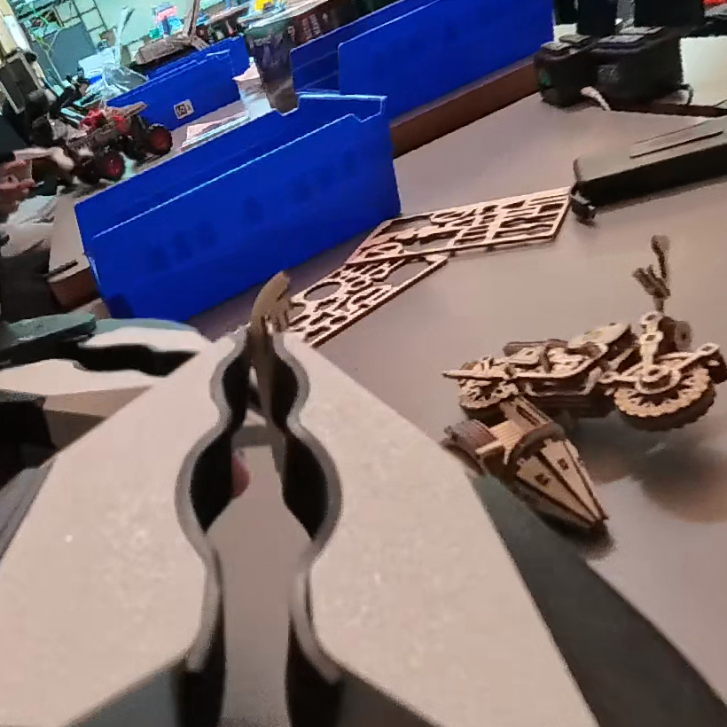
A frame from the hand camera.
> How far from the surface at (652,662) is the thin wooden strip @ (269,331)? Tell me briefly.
~81 mm
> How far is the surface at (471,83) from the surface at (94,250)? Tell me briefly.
They're about 555 mm apart.
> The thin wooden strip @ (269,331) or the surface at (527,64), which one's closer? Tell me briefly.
The thin wooden strip @ (269,331), it seems.
